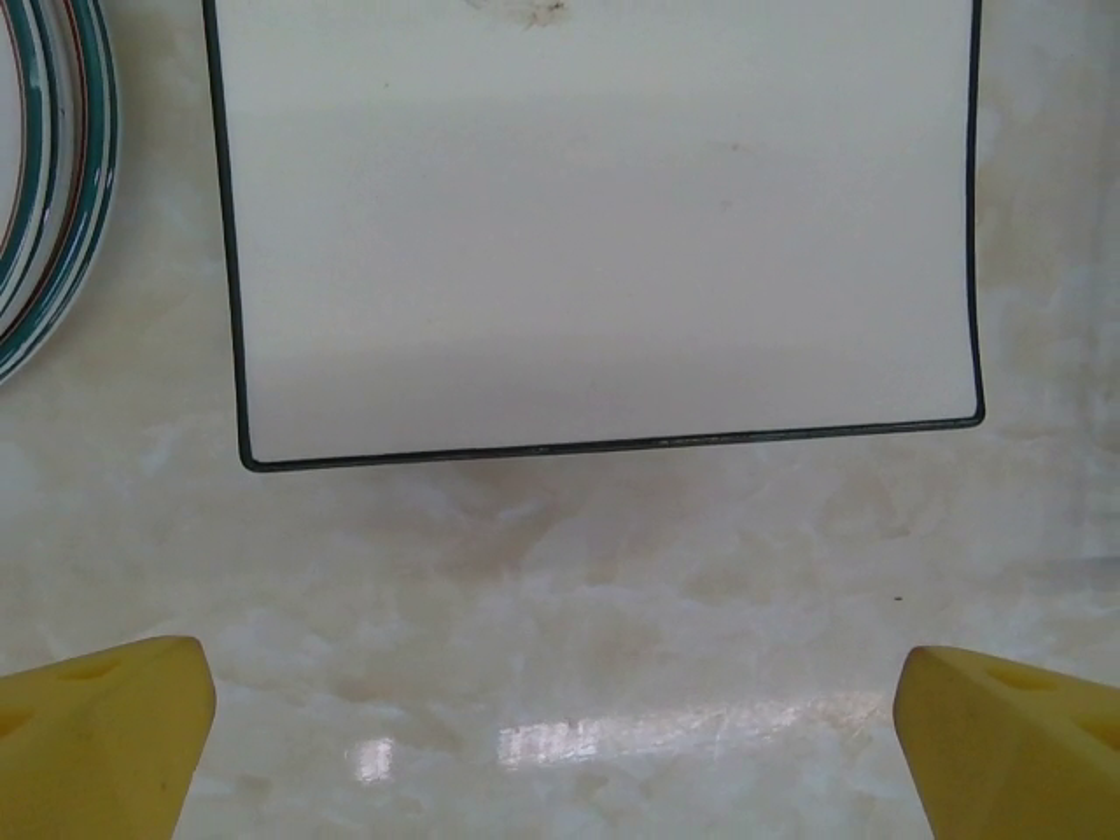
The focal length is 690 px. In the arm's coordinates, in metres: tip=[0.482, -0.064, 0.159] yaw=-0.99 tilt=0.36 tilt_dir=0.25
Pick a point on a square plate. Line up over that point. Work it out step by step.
Square plate: at (595, 228)
Going straight down, the gripper lands at: (503, 480)
Error right in the picture ≈ 0.025 m
Error up in the picture ≈ 0.078 m
Picture right, in the arm's axes = (cos(yaw), sin(yaw)) = (cos(-0.99), sin(-0.99)) = (0.549, -0.836)
Picture up, in the arm's axes = (-sin(yaw), cos(yaw)) = (0.836, 0.549)
Move = error right * picture right + error up * picture up = 0.025 * (0.549, -0.836) + 0.078 * (0.836, 0.549) = (0.079, 0.022) m
New position = tip + move = (0.482, -0.064) + (0.079, 0.022) = (0.561, -0.042) m
Length of the move = sqrt(0.079^2 + 0.022^2) = 0.082 m
Lined up before moving (within 0.02 m)? 0.082 >= 0.02, so no
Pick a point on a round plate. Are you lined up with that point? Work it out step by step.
Round plate: at (53, 193)
Going straight down, the gripper lands at: (503, 480)
Error right in the picture ≈ -0.118 m
Error up in the picture ≈ 0.085 m
Picture right, in the arm's axes = (cos(yaw), sin(yaw)) = (cos(-0.99), sin(-0.99)) = (0.549, -0.836)
Picture up, in the arm's axes = (-sin(yaw), cos(yaw)) = (0.836, 0.549)
Move = error right * picture right + error up * picture up = -0.118 * (0.549, -0.836) + 0.085 * (0.836, 0.549) = (0.006, 0.145) m
New position = tip + move = (0.482, -0.064) + (0.006, 0.145) = (0.488, 0.081) m
Length of the move = sqrt(0.006^2 + 0.145^2) = 0.145 m
Lined up (within 0.02 m)? 0.145 >= 0.02, so no
